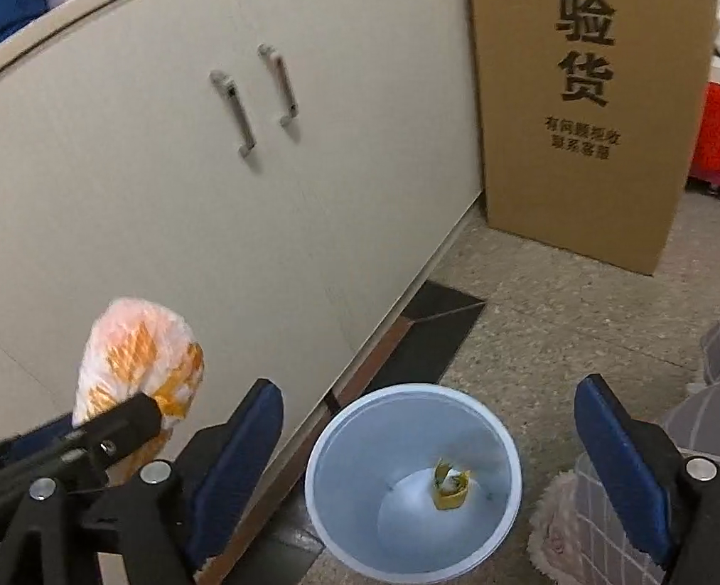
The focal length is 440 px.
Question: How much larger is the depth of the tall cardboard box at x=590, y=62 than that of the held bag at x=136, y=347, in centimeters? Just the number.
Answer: 44.5

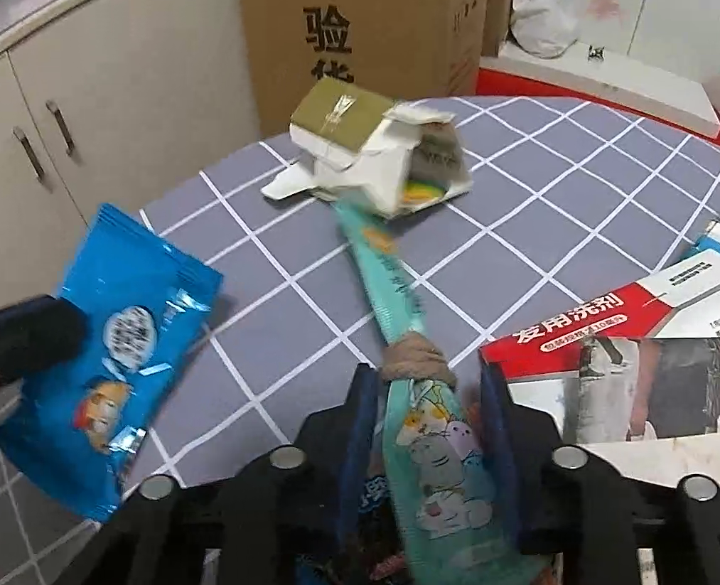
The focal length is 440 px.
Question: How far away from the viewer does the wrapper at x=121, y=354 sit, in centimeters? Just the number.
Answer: 12.8

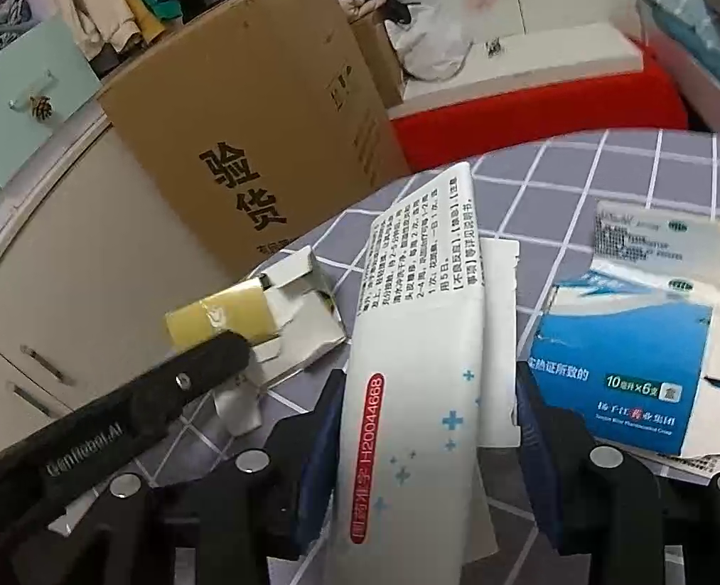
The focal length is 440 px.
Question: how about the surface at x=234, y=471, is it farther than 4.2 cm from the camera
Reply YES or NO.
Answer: YES.

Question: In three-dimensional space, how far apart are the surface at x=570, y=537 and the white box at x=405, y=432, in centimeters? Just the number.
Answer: 3.8

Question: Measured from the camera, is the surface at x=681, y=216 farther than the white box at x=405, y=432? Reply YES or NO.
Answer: YES.

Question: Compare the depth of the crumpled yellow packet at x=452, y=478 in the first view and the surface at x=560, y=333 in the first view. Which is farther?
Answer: surface at x=560, y=333 in the first view

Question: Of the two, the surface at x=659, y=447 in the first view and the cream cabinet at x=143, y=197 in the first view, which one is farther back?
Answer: cream cabinet at x=143, y=197 in the first view

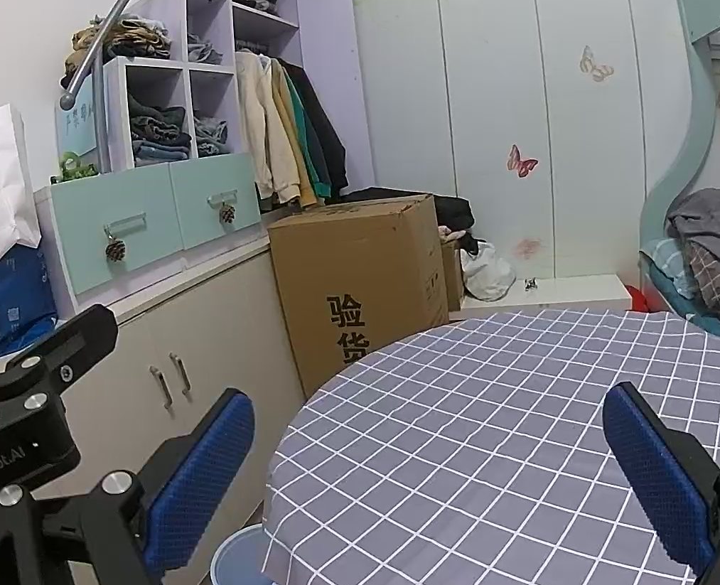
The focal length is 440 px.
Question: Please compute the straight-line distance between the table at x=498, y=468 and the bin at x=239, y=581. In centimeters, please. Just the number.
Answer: 81.7

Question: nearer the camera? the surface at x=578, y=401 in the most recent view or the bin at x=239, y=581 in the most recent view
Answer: surface at x=578, y=401 in the most recent view

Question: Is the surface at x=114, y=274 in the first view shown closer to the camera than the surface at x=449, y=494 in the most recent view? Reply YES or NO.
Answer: NO.

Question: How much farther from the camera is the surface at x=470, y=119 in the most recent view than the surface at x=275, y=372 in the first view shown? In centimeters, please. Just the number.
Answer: 98.7

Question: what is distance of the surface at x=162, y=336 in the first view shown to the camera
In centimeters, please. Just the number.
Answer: 16.4

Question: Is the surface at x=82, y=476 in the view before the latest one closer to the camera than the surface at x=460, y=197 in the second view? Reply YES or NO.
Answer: YES.

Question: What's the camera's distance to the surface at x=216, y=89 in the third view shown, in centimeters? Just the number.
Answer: 67.2

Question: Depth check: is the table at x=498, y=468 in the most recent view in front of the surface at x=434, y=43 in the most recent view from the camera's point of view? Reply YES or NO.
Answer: YES.

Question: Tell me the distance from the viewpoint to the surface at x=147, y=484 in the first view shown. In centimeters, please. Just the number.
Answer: 7.5

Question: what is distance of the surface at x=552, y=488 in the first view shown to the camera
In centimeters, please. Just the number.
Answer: 43.2

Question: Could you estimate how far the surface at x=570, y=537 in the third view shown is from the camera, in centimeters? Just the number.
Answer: 6.0

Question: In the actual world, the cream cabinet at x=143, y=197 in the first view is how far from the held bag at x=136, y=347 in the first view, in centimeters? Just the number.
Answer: 28.6

